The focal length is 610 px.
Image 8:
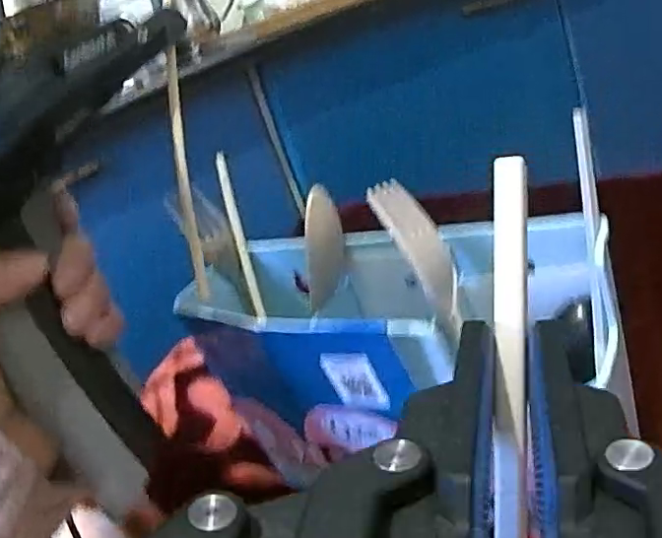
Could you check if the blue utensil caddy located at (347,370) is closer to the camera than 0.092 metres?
no
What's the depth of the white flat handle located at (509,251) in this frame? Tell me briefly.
Approximately 0.128 metres.
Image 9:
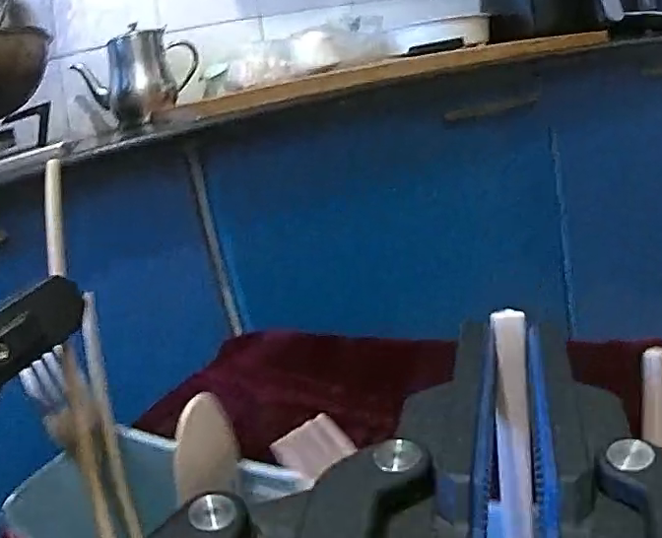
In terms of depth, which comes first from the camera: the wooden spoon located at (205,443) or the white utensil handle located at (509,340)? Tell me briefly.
The white utensil handle is nearer.
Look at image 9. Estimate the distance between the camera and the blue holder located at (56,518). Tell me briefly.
Approximately 0.186 metres.
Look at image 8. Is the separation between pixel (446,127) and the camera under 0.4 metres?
no
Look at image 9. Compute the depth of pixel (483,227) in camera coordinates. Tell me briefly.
It's roughly 0.752 metres from the lens.
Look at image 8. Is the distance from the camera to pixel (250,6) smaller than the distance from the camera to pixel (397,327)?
no
